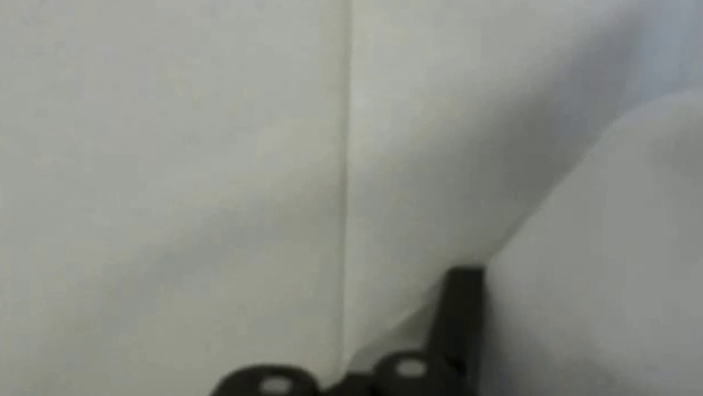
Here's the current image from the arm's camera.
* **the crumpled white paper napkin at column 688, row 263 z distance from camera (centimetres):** 12.9
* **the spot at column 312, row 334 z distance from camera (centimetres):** 17.1
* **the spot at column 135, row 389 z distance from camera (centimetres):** 17.5
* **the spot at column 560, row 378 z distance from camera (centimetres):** 13.8
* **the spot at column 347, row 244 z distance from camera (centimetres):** 16.3
